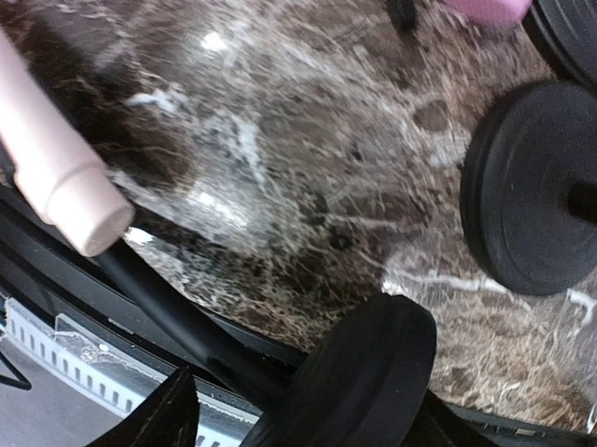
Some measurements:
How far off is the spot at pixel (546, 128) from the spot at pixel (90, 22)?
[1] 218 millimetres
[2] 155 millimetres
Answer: [1]
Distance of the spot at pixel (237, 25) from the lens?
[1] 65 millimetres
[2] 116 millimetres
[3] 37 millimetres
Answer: [2]
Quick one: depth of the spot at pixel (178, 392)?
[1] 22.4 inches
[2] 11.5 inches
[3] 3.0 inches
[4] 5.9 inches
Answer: [3]
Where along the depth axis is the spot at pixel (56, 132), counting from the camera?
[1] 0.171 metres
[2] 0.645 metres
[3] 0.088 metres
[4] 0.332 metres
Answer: [3]
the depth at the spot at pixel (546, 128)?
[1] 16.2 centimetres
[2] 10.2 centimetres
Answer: [2]
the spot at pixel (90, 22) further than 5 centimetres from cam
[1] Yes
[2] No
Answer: [1]
